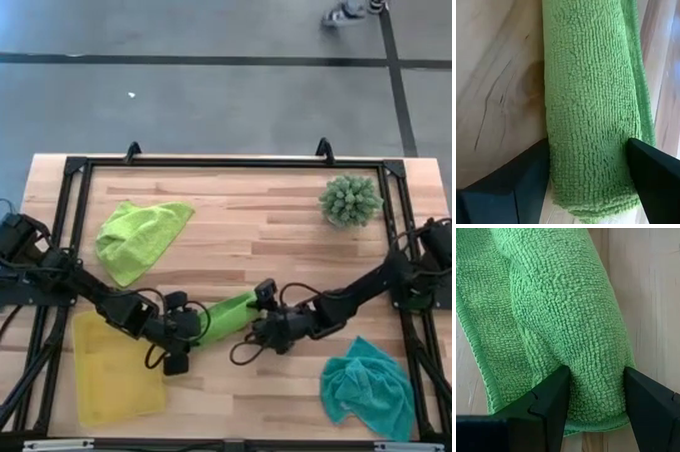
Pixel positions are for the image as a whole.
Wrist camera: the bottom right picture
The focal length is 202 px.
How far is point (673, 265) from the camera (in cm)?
13.6
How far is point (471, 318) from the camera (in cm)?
12.4
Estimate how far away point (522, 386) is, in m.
0.115
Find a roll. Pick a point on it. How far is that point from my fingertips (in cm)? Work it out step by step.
Where the fingertips would meet: at (599, 377), depth ≈ 11.0 cm
Roll: at (567, 321), depth ≈ 10.3 cm
Forward = object depth − fingertip depth = 10.3 − 11.0 = -0.7 cm
Right of the fingertips ≈ -1.7 cm
Down from the fingertips ≈ -2.9 cm
Straight-line distance = √(forward² + right² + down²) = √((-0.7)² + (-1.7)² + (-2.9)²) = 3.4 cm
